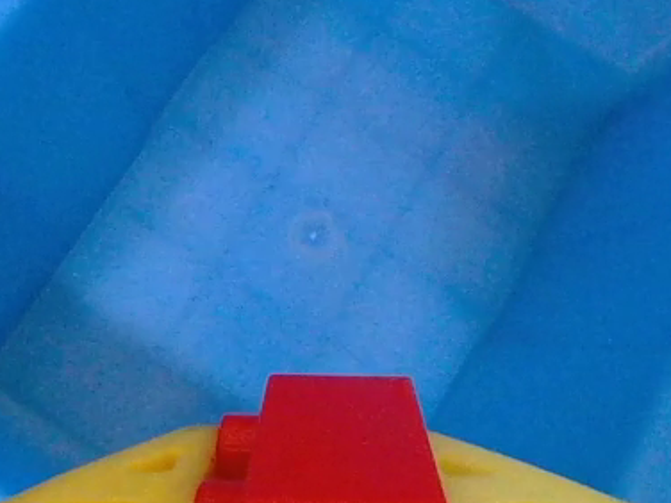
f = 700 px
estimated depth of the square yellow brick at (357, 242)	not in view
estimated depth of the red brick at (318, 478)	2.8in
viewer distance to the point at (314, 4)	9.3in
the point at (654, 395) distance from lens	5.2in
